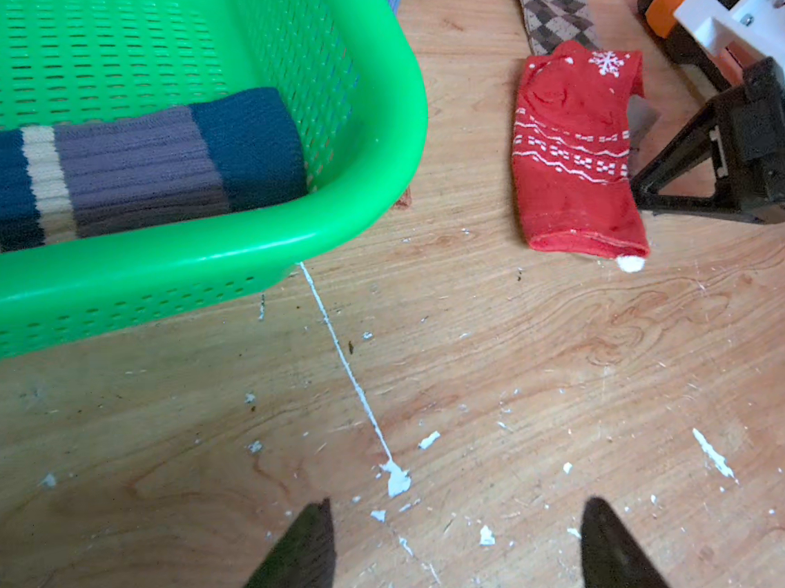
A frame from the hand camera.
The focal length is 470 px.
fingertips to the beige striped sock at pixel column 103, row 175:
18.7 cm
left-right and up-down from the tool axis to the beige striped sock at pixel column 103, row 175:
14.0 cm left / 3.2 cm up
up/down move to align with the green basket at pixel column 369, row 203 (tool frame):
4.2 cm up
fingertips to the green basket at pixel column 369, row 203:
7.9 cm
